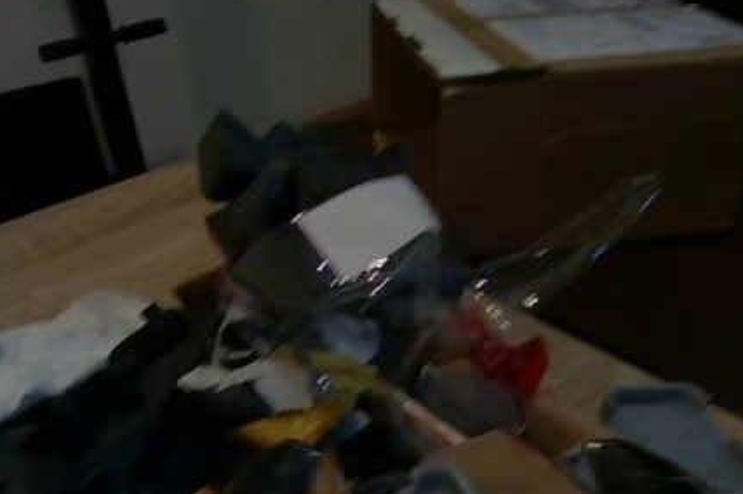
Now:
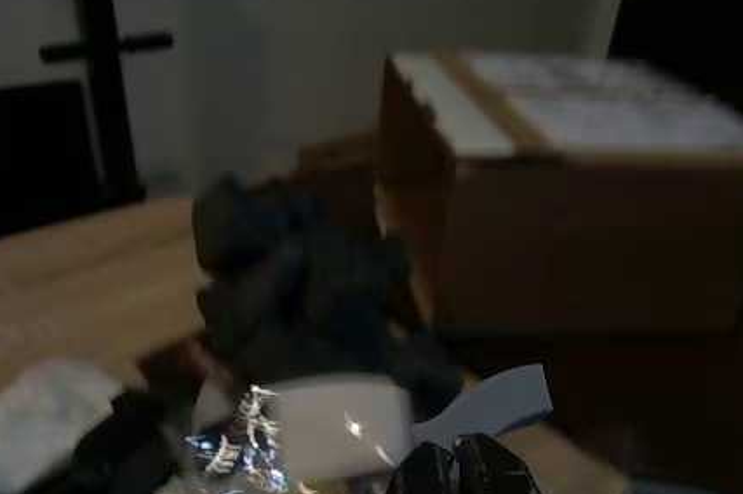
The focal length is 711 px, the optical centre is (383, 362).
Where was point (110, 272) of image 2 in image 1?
[128, 232]
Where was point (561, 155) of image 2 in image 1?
[544, 68]
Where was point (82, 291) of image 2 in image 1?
[104, 251]
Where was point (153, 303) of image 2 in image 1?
[172, 255]
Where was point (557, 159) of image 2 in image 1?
[541, 72]
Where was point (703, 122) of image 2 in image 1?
[685, 25]
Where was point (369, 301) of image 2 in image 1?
hidden
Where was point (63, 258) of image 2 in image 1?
[83, 225]
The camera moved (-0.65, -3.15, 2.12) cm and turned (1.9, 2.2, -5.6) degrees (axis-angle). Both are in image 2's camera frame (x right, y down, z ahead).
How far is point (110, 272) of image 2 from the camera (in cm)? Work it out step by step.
Match in image 1: (128, 232)
Lens distortion: small
Without the rotation = (128, 232) rotated by (-1.9, -2.2, 5.6) degrees = (111, 229)
Disparity in y = 229 - 272 = -43 px
Pixels from centre = 229 - 362 = -133 px
Depth = (focal length × move down - pixels from centre × move ahead) / disparity = (711 × (-3.15) - (-133) × 2.12) / (-43) = (-2239.65 - (-281.96)) / (-43) = -1957.69 / (-43) = 45.5 cm
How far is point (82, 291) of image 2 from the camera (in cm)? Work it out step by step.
Match in image 1: (104, 251)
Lens distortion: small
Without the rotation = (104, 251) rotated by (-1.9, -2.2, 5.6) degrees = (85, 245)
Disparity in y = 245 - 291 = -46 px
Pixels from centre = 245 - 362 = -117 px
Depth = (focal length × move down - pixels from centre × move ahead) / disparity = (711 × (-3.15) - (-117) × 2.12) / (-46) = (-2239.65 - (-248.04)) / (-46) = -1991.61 / (-46) = 43.3 cm
